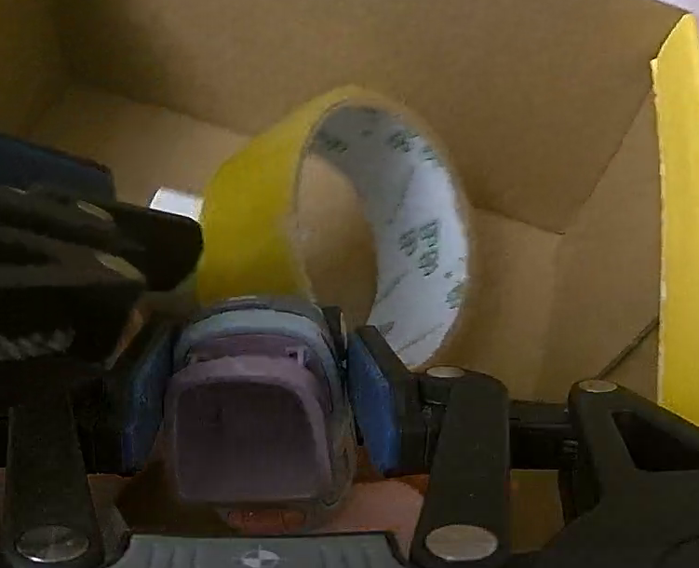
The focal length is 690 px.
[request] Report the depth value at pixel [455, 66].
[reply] It's 23.4 centimeters away.
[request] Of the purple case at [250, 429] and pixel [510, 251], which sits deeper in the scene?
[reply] I think pixel [510, 251].
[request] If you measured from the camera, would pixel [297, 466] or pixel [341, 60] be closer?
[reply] Pixel [297, 466] is closer.
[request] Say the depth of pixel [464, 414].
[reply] Maybe 8.8 centimeters.
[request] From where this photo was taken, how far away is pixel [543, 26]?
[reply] Roughly 21.3 centimeters from the viewpoint.
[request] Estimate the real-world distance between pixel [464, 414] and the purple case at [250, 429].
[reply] It's about 4.7 centimeters.
